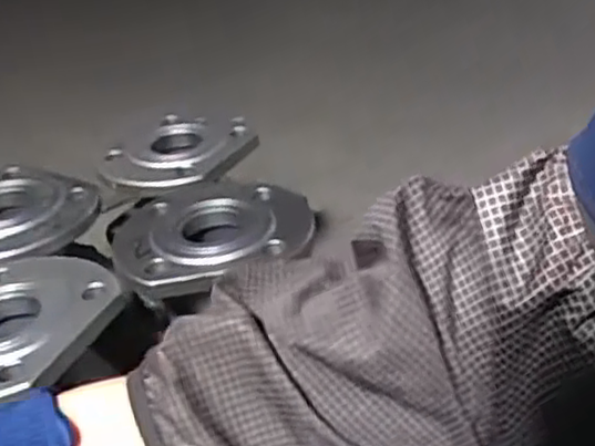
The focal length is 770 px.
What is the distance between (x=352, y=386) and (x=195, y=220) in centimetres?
35.5

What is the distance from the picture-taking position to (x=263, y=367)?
0.314 m

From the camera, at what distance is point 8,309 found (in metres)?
0.571

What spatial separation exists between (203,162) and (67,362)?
26.1 cm

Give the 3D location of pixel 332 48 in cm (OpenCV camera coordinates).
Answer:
(7.2, -35.4, 155.1)

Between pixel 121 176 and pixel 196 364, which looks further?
pixel 121 176

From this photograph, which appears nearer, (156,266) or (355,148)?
(156,266)

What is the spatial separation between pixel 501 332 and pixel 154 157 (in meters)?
0.524

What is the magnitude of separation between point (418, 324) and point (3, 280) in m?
0.396

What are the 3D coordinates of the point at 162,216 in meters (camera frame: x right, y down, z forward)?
(-0.113, -0.006, 0.648)

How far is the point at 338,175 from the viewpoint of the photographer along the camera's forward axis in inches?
63.32

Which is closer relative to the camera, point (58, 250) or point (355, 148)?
point (58, 250)

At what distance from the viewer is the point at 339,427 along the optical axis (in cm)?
32.3

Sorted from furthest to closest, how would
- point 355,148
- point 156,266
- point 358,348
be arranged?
point 355,148 → point 156,266 → point 358,348

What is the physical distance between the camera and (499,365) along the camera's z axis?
28.8 cm

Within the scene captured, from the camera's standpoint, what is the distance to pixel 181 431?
31.4 centimetres

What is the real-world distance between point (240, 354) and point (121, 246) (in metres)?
0.324

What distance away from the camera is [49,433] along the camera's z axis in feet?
1.046

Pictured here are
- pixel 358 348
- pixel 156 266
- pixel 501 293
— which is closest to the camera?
pixel 501 293

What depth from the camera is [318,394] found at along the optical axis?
0.320 metres

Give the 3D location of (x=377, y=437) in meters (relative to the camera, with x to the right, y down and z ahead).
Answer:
(0.033, 0.090, 0.322)

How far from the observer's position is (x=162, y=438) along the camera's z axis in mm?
325

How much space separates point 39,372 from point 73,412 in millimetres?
183
